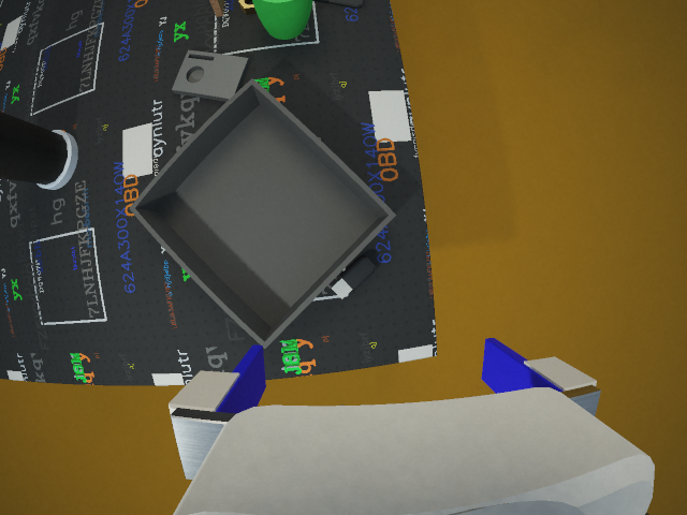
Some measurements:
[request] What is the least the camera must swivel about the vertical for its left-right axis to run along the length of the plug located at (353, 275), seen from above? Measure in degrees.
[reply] 43 degrees
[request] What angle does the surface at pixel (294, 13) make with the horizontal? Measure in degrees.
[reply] 87 degrees
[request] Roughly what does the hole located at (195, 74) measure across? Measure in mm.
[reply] 26 mm
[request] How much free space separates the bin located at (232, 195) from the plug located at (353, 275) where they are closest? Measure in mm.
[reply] 9 mm
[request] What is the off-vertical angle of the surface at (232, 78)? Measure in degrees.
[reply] 89 degrees
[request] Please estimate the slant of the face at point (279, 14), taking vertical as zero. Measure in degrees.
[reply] 3 degrees
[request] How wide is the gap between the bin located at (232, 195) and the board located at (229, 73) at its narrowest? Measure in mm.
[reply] 21 mm
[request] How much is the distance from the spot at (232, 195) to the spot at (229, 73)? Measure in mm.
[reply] 164 mm
